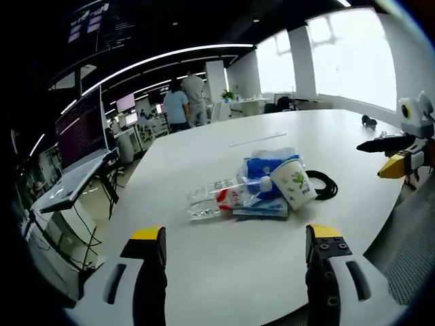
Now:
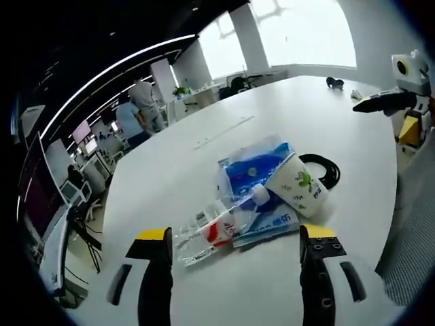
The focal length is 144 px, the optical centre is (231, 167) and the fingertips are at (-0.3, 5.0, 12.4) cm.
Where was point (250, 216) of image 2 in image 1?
[252, 196]
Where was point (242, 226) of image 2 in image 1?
[244, 201]
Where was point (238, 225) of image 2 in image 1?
[242, 199]
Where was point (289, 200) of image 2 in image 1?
[284, 191]
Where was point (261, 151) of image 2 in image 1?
[278, 156]
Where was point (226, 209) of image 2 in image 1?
[237, 183]
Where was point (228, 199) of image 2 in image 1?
[242, 179]
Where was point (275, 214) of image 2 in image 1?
[272, 203]
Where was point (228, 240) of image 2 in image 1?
[231, 208]
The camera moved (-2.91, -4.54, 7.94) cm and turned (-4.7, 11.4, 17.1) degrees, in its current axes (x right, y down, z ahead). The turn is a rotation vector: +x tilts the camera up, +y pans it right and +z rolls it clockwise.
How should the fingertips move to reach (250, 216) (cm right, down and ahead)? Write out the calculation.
Same point in image 1: (252, 196)
Lens distortion: small
With the camera's turn undone = (252, 196) rotated by (4.7, -11.4, -17.1) degrees = (229, 181)
Parallax in y = 181 - 216 = -35 px
Pixels from centre = 181 - 167 = 14 px
Depth = (focal length * move down - pixels from centre * move ahead) / parallax = (144 * (-4.54) - 14 * 7.94) / (-35) = (-653.76 - 111.16) / (-35) = -764.92 / (-35) = 21.9 cm
Right of the camera: about 3.0 cm
Down from the camera: about 7.9 cm
From the fingertips = (right, down, depth) - fingertips = (3.0, 7.9, 21.9) - (-0.3, 5.0, 12.4) = (3.3, 2.9, 9.5) cm
Would the fingertips close on that exact spot? no
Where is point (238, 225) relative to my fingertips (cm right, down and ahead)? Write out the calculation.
Same point in image 1: (242, 199)
Lens distortion: too large to triangulate
Estimated depth: about 19.0 cm
Right of the camera: about 0.9 cm
Down from the camera: about 8.1 cm
From the fingertips = (right, down, depth) - fingertips = (0.9, 8.1, 19.0) - (-0.3, 5.0, 12.4) = (1.2, 3.1, 6.6) cm
Would the fingertips close on that exact spot? no
